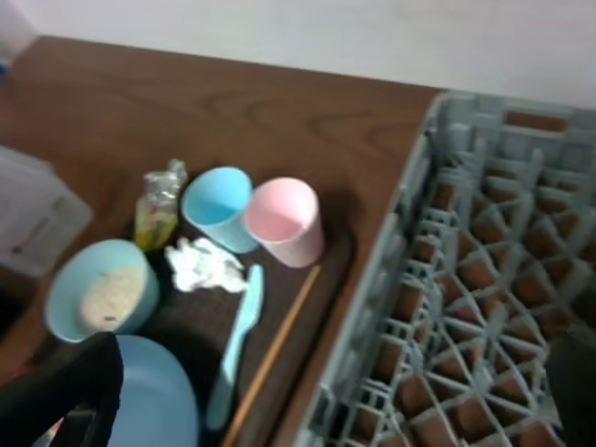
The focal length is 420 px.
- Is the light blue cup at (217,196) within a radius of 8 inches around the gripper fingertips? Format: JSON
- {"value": false}
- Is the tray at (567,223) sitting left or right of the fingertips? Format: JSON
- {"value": "right"}
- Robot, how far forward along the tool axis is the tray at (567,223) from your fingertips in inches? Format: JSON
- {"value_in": 12.5}
